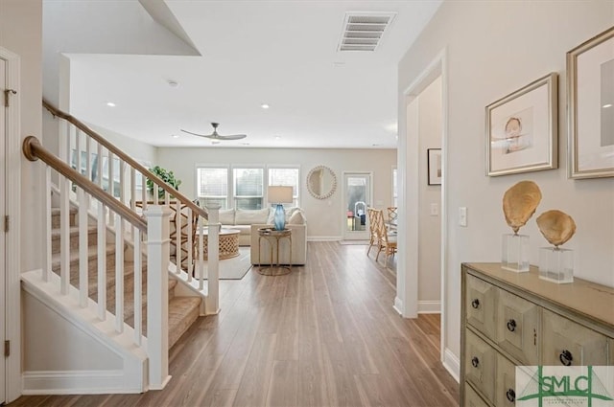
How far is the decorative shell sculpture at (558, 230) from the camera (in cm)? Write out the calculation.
Endpoints: (544, 211), (567, 241)
True size ≈ 13.8 cm
Size in the image = sqrt((567 - 544)^2 + (241 - 211)^2) = 38 px
Focal length ≈ 300 px
Distance from the camera = focal length * true size / size in the image = 300 * 13.8 / 38 = 108.9 cm
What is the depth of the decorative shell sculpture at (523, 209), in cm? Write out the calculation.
Endpoints: (536, 183), (505, 220)
True size ≈ 20.6 cm
Size in the image = sqrt((536 - 505)^2 + (220 - 183)^2) = 48 px
Distance from the camera = focal length * true size / size in the image = 300 * 20.6 / 48 = 128.8 cm
